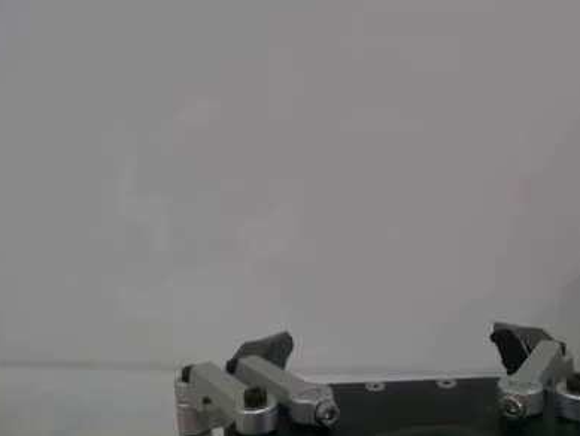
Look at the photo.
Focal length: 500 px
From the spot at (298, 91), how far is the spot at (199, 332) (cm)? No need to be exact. ~31 cm.
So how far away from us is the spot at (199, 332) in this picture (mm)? ~618 mm.
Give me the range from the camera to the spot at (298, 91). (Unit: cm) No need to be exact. ~55 cm.
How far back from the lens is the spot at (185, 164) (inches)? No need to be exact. ~23 in.
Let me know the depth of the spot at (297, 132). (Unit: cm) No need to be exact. ~56 cm.
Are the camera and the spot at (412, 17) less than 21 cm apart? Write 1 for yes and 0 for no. 0
